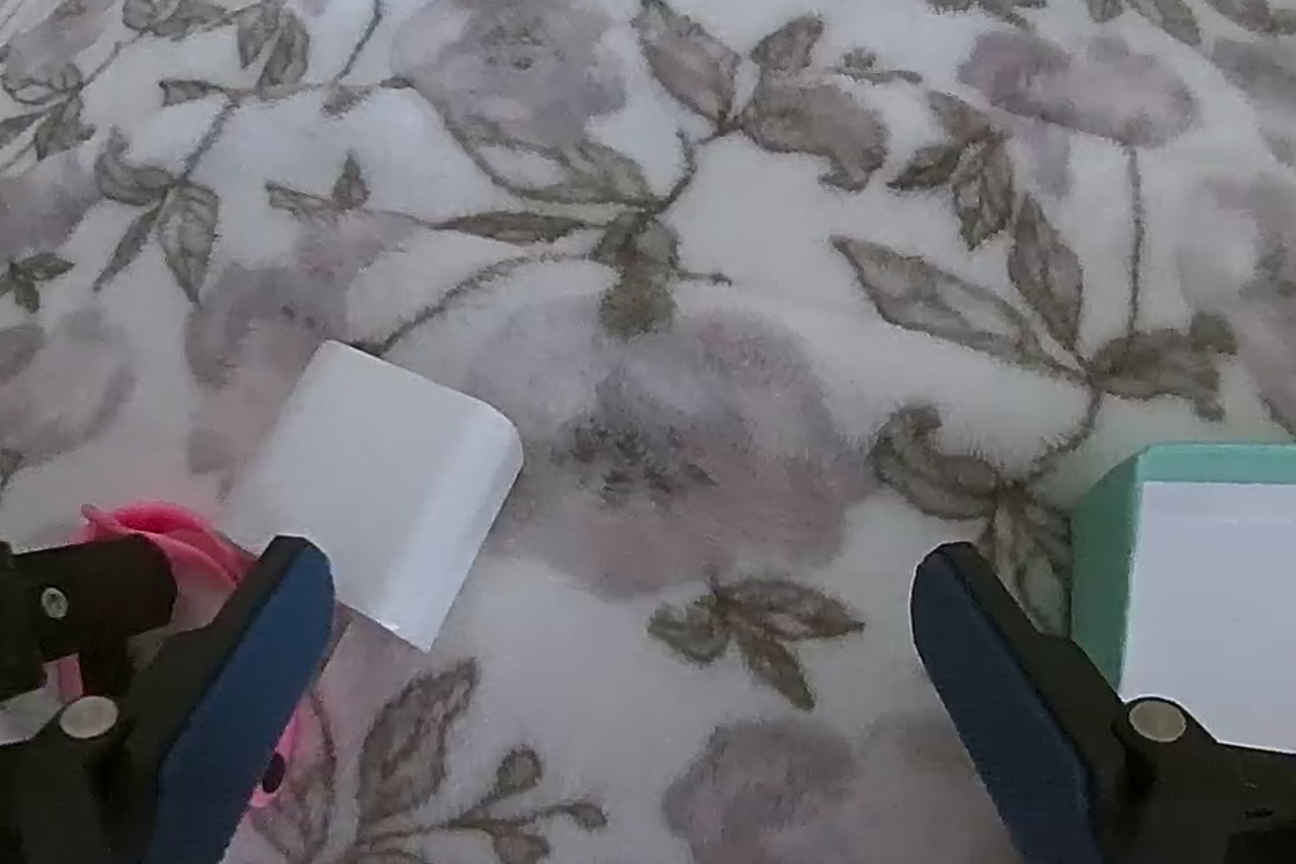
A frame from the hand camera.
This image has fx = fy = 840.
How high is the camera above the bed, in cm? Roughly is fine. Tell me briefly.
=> It's 15 cm up.
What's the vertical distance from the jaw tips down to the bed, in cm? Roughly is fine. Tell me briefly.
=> I'd estimate 2 cm.
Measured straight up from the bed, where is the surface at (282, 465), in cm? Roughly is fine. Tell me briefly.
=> Its height is 3 cm.
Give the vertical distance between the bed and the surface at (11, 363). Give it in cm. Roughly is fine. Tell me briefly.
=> Its height is 0 cm.
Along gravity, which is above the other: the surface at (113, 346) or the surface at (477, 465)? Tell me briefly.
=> It's the surface at (477, 465).
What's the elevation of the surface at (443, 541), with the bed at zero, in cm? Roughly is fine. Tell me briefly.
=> It's 2 cm up.
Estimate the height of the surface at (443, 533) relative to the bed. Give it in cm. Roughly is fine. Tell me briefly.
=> It's 2 cm up.
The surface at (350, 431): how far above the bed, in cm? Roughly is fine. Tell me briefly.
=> It's 3 cm up.
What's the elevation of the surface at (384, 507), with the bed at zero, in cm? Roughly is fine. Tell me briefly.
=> It's 3 cm up.
